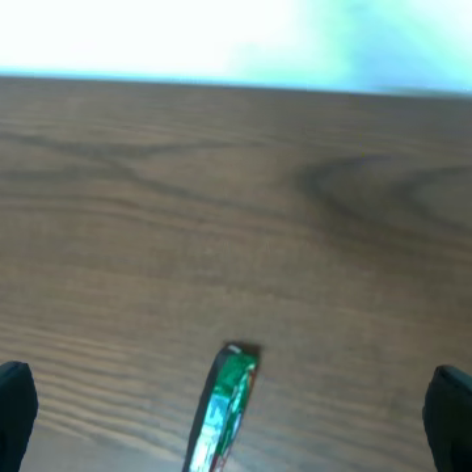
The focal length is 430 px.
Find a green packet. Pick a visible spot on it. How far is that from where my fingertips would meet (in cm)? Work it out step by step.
Where the fingertips would meet: at (221, 387), depth ≈ 9.5 cm
Green packet: at (224, 399), depth ≈ 31.8 cm
Ahead = object depth − fingertip depth = 31.8 − 9.5 = 22.3 cm
Right of the fingertips ≈ 0.0 cm
Down from the fingertips ≈ 8.8 cm
Distance = √(ahead² + right² + down²) = √(22.3² + 0.0² + 8.8²) = 24.0 cm
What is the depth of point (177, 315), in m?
0.373
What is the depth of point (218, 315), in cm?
36.8
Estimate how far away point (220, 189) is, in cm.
40.6
